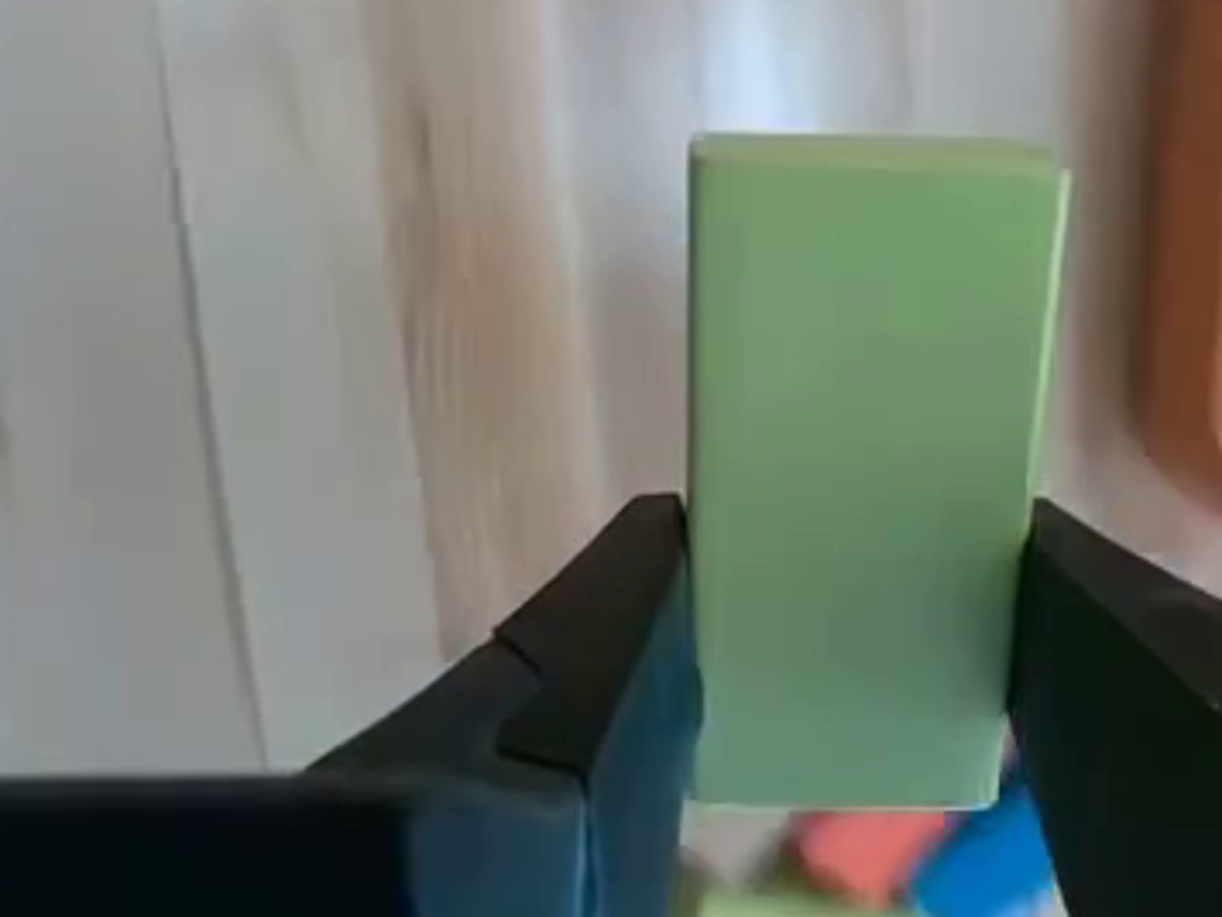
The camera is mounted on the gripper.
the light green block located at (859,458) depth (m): 0.09
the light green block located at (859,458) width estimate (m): 0.03
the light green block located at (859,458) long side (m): 0.06
